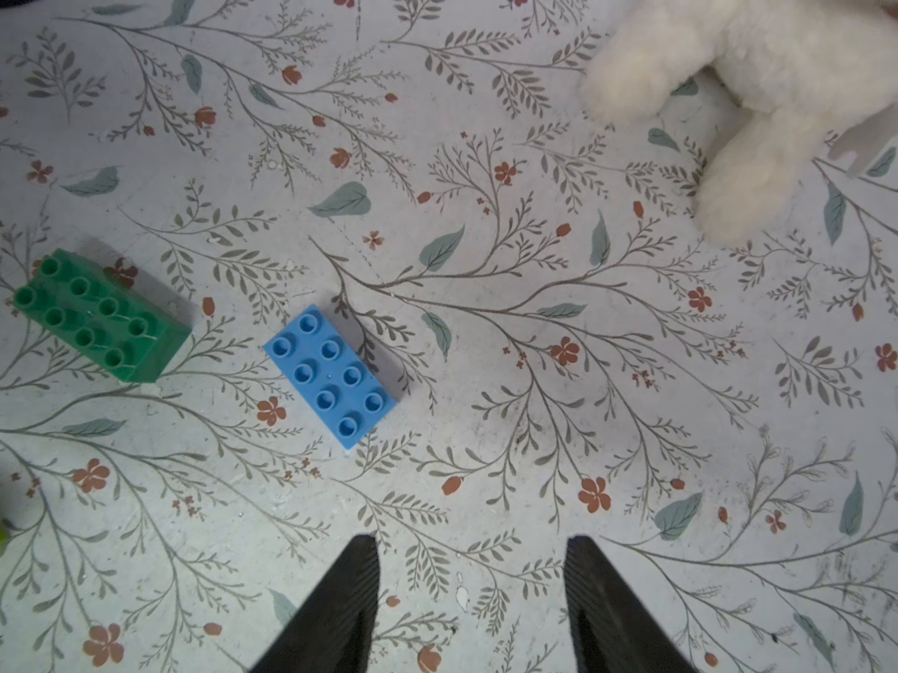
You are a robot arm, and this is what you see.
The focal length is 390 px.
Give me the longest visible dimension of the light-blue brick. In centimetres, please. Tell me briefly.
Around 6.3 cm long.
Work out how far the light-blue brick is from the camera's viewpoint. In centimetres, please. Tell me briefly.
Roughly 19.3 cm.
